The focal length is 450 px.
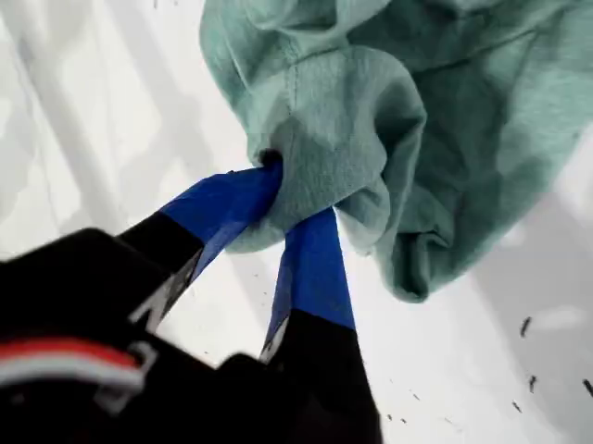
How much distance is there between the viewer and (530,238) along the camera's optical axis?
216 millimetres

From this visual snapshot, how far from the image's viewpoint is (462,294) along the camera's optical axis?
0.808ft

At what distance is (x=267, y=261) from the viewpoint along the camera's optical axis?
343 mm

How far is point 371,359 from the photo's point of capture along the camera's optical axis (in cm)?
29.8

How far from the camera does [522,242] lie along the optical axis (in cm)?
21.8

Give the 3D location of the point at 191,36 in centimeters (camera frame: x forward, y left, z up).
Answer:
(32.9, 7.4, 13.4)

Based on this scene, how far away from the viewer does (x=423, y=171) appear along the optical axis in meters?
0.213

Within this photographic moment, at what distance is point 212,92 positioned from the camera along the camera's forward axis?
0.330 m

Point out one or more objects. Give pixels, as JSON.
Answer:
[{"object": "shirt", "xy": [371, 121]}]

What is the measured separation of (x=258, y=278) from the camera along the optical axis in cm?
35.3
